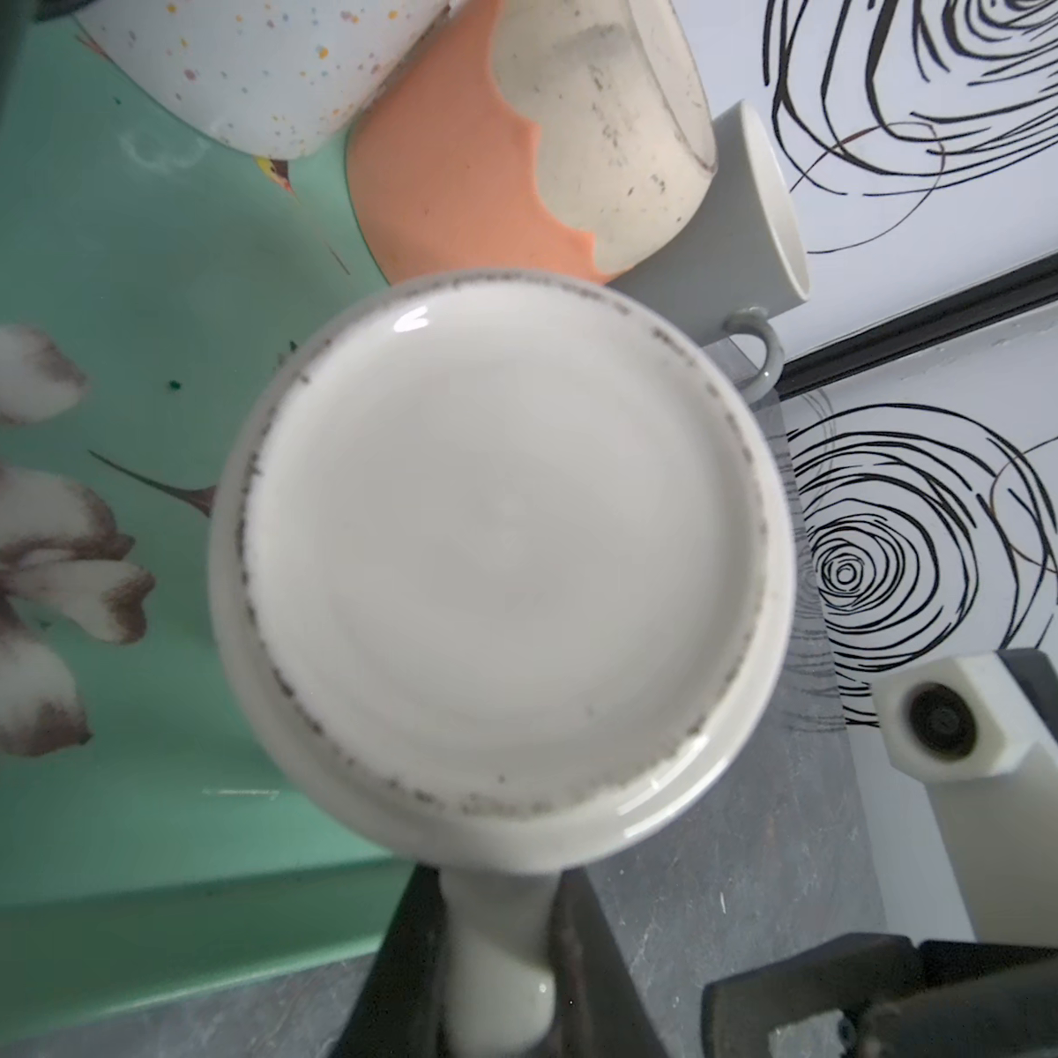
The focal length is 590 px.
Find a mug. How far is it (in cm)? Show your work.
Position in the image: (502, 570)
Endpoints: (343, 314), (660, 827)
Size in pixels = sqrt((660 - 343)^2 + (827 - 314)^2) = 603 px
Actual size: about 7.1 cm
Depth = focal length * actual size / size in pixels = 590 * 7.1 / 603 = 6.9 cm
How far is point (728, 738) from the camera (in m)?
0.070
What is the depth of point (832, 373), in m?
0.650
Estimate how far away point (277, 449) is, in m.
0.074
